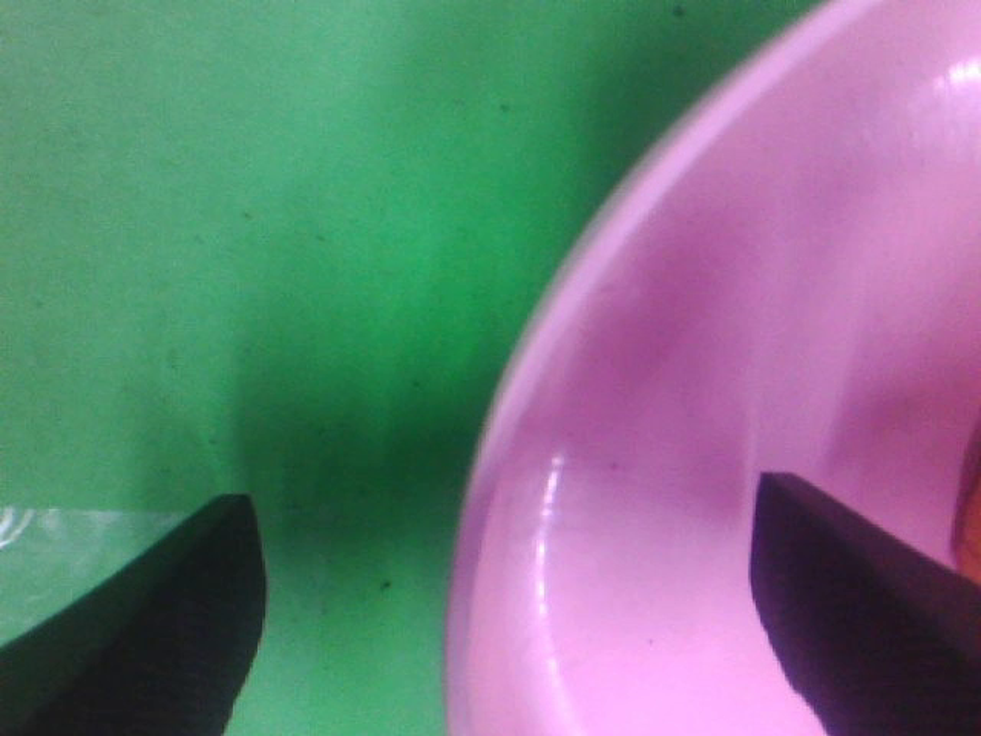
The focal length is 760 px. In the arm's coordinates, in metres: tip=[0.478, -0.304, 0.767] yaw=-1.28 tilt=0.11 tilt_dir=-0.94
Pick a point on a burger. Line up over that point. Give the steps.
Burger: at (969, 514)
Where the gripper would land: (486, 512)
Gap right in the picture ≈ 0.087 m
Gap up in the picture ≈ -0.004 m
Picture right, in the arm's axes = (cos(yaw), sin(yaw)) = (cos(-1.28), sin(-1.28)) = (0.287, -0.958)
Picture up, in the arm's axes = (-sin(yaw), cos(yaw)) = (0.958, 0.287)
Move = gap right × picture right + gap up × picture up = 0.087 × (0.287, -0.958) + (-0.004) × (0.958, 0.287) = (0.021, -0.084) m
New position = tip + move = (0.478, -0.304) + (0.021, -0.084) = (0.499, -0.388) m
Distance to move = √(0.021² + (-0.084)²) = 0.087 m
Lined up before moving (within 0.02 m)? 0.087 ≥ 0.02, so no
